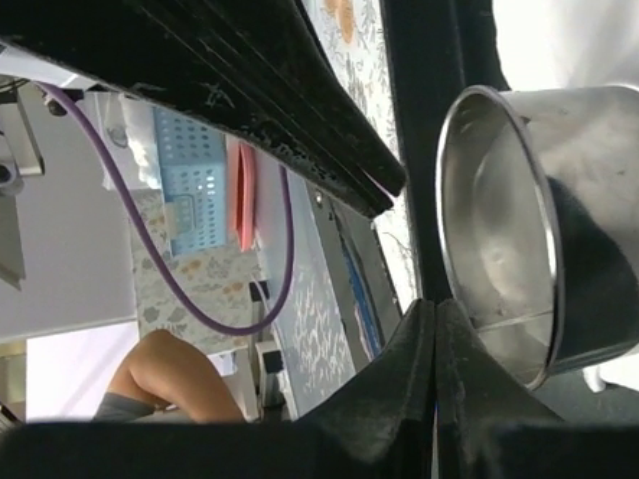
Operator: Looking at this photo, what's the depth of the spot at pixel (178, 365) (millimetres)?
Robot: 1116
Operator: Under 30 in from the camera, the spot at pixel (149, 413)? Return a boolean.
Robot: False
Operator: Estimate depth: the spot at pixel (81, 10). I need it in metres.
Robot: 0.099
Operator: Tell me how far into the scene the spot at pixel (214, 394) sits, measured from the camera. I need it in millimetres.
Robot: 1122
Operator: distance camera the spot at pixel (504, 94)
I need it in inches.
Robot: 5.1
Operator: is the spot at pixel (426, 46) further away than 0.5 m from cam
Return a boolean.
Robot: False
